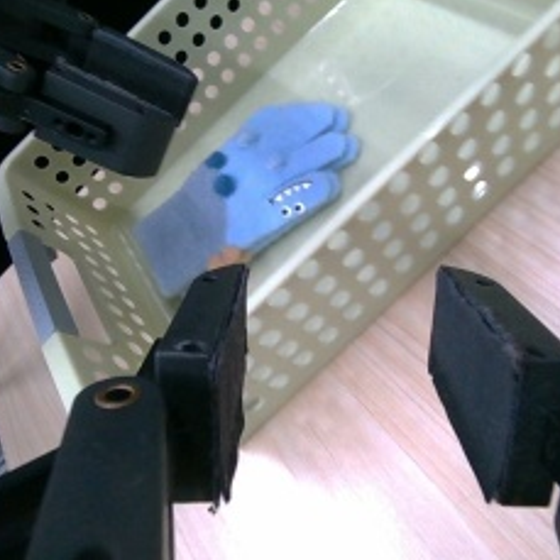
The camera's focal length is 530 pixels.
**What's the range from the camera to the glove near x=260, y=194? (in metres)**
approx. 0.289 metres

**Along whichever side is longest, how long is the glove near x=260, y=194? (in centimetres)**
approx. 14.0 centimetres

